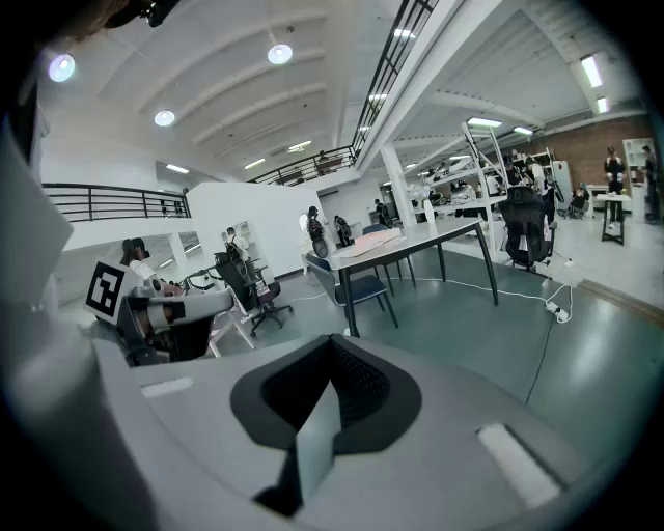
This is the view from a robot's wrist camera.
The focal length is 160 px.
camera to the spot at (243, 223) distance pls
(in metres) I'd say 3.789 metres.
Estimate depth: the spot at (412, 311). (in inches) That's 52.1 inches.
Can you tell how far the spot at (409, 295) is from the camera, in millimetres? 1585 millimetres, roughly.
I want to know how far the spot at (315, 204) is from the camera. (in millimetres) Estimated at 3962 millimetres.
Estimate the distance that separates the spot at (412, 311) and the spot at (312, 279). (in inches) approx 90.1 inches
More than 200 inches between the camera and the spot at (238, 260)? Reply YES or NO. NO.
